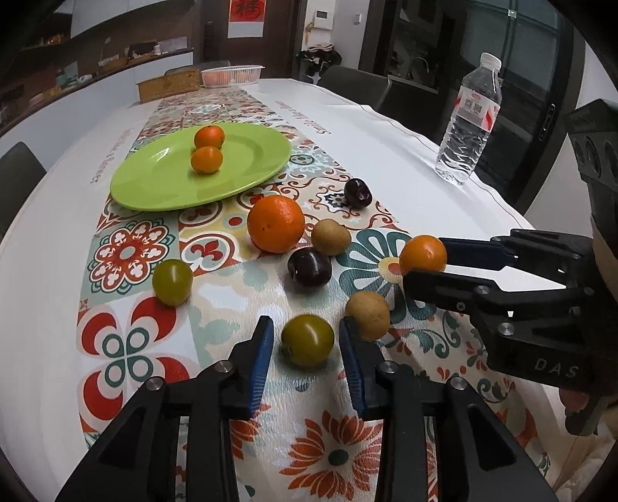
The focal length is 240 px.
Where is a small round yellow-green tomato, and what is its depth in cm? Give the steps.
Position in the image: (308, 338)
Opposite edges: (283, 329), (330, 351)
Apparent size = sqrt((330 - 283)**2 + (351 - 329)**2) = 52 px
Physical size ~ 2.6 cm
Distance from the camera = focal length * physical size / apparent size = 240 * 2.6 / 52 = 12.0 cm
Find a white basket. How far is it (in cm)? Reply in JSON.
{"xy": [228, 75], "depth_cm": 66.9}
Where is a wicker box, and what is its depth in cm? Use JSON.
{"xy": [187, 80], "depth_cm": 63.0}
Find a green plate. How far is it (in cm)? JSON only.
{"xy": [157, 178], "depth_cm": 22.0}
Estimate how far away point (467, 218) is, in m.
0.24
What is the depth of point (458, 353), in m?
0.13
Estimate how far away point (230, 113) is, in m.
0.41
